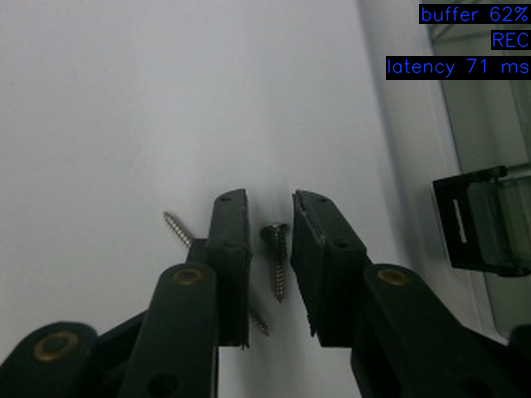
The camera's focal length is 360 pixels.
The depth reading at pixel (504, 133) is 11.9 cm.
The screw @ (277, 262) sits 11.2 cm from the camera.
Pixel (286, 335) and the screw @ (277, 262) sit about 2.2 cm from each other.
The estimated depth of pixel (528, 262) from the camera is 8.6 cm.
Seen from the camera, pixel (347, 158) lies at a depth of 11.7 cm.
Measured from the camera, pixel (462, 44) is 12.0 cm away.
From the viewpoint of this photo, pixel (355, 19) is 12.0 cm away.
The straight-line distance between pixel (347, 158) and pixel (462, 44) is 5.3 cm.
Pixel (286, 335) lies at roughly 11.1 cm from the camera.
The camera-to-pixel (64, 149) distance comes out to 11.0 cm.
